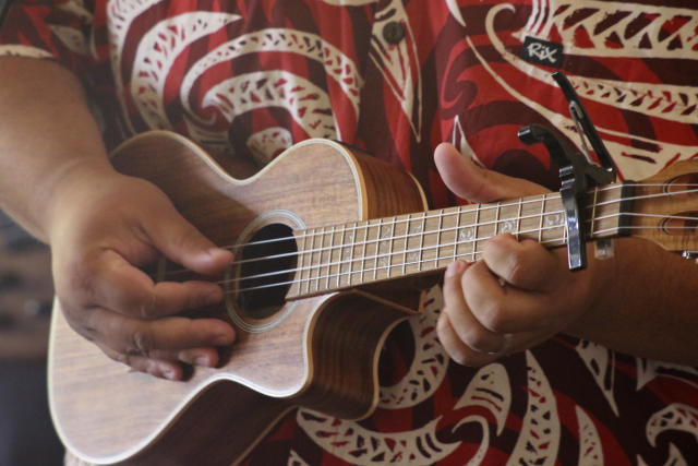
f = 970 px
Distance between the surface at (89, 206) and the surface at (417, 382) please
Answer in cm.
29.9cm
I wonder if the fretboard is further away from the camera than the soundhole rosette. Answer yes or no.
No
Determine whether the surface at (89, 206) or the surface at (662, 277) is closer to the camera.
The surface at (662, 277)
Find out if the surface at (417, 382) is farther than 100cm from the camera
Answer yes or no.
No
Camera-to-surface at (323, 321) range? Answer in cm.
67.9cm
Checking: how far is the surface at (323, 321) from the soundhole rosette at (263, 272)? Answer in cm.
7.2cm
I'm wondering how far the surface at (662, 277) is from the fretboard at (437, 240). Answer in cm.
15.0cm
